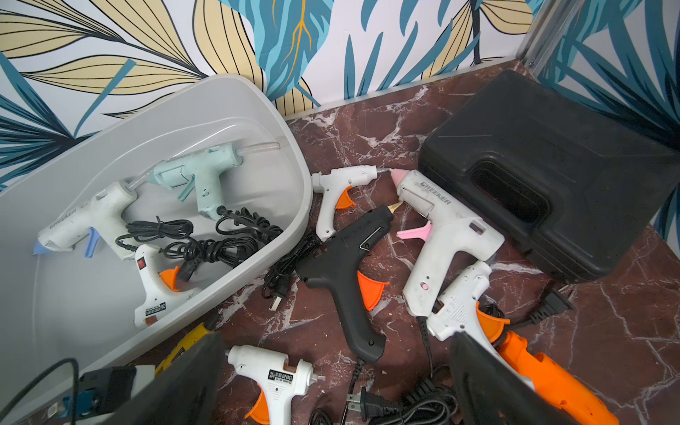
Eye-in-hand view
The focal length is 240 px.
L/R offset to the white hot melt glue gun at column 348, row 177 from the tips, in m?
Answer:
right 0.019 m
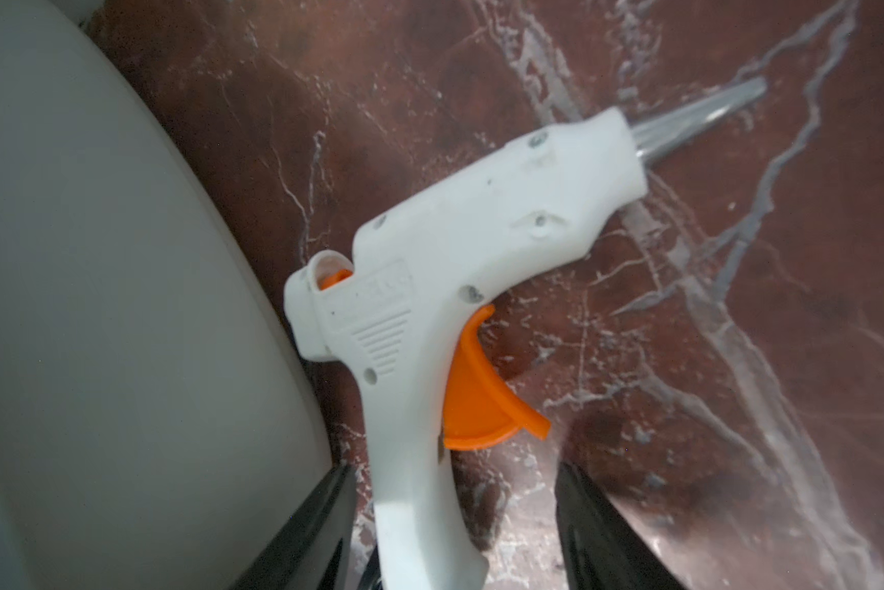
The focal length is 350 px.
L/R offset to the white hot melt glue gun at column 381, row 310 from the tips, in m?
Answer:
left 0.020 m
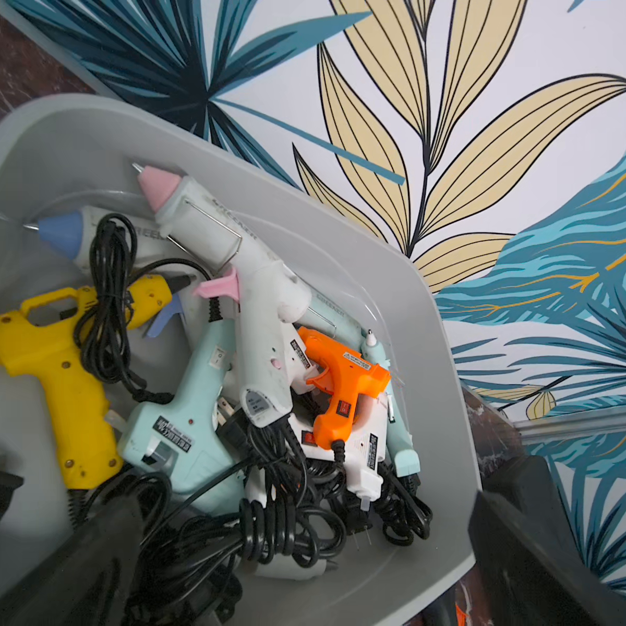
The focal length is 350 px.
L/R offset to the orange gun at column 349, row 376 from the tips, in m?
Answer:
right 0.041 m
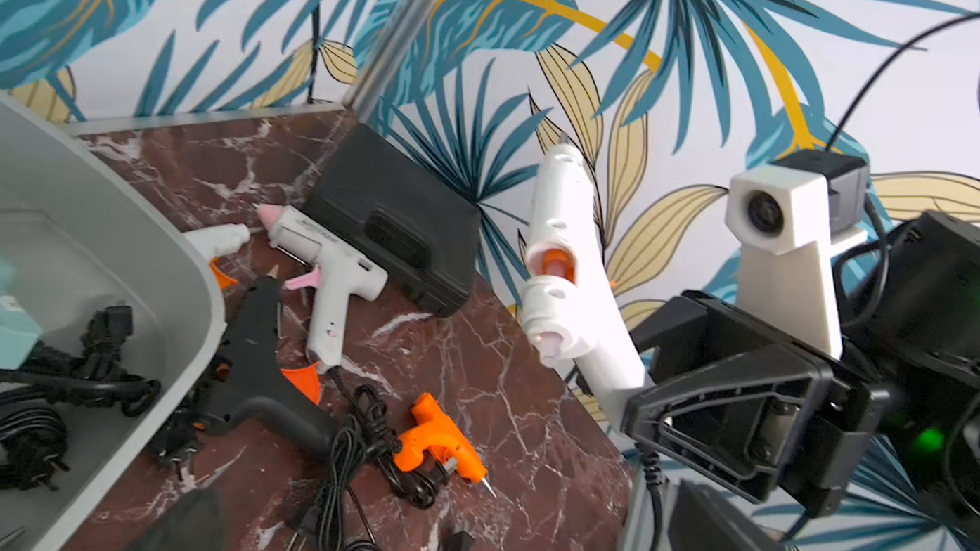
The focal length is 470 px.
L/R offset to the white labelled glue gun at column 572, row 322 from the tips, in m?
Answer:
right 0.046 m
